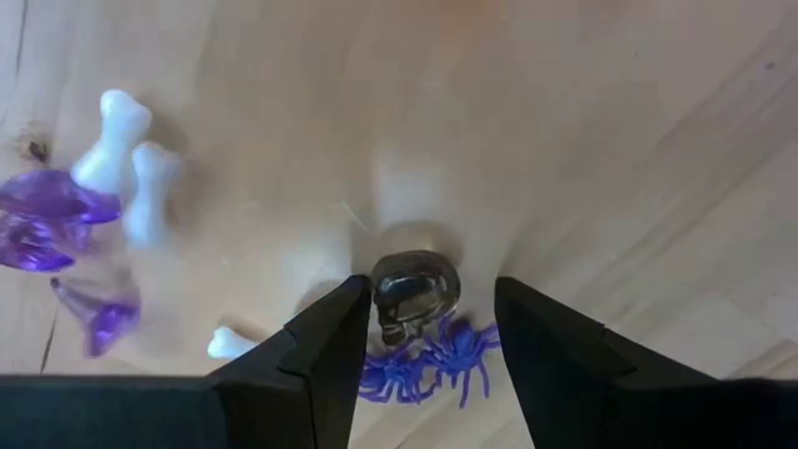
I need the offset from my fingertips to the purple spider at [453, 354] along my own left/right, up/down and forward/back axes. I need it in cm. Roughly is fine.
Answer:
right by 1 centimeter, down by 2 centimeters, forward by 0 centimeters
